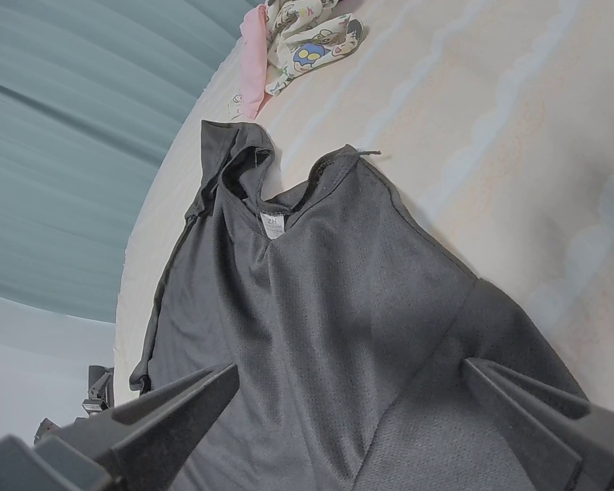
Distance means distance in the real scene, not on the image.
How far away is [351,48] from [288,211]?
7.57 inches

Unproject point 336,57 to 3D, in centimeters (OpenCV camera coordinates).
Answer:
(2.6, -20.8, 22.8)

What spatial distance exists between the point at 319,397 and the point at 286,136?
24.2 centimetres

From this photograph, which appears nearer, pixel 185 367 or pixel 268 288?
pixel 268 288

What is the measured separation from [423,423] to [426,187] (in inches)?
4.74

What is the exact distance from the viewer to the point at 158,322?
15.96 inches

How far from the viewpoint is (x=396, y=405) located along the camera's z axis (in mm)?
98

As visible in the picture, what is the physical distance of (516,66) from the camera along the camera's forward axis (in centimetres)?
9.3

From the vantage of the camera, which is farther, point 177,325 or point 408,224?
point 177,325

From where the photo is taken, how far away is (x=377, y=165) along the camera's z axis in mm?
154

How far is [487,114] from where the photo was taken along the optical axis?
105mm

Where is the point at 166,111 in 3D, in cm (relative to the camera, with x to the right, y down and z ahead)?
(-86.4, -78.8, 127.0)

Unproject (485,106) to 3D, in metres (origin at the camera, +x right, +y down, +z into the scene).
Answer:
(0.101, -0.082, 0.107)

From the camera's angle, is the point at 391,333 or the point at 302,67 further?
the point at 302,67

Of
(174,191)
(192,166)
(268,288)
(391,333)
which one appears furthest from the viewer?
(174,191)

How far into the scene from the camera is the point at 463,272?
95mm

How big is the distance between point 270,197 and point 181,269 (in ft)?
0.712

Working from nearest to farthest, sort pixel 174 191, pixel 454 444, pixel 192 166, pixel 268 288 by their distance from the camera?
pixel 454 444 < pixel 268 288 < pixel 192 166 < pixel 174 191

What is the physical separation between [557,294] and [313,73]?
31.5cm

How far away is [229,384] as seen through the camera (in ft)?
0.295

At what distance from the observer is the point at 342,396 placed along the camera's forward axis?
12.0 cm

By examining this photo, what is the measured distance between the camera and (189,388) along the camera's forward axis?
0.072 m

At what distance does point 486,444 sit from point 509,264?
78 millimetres
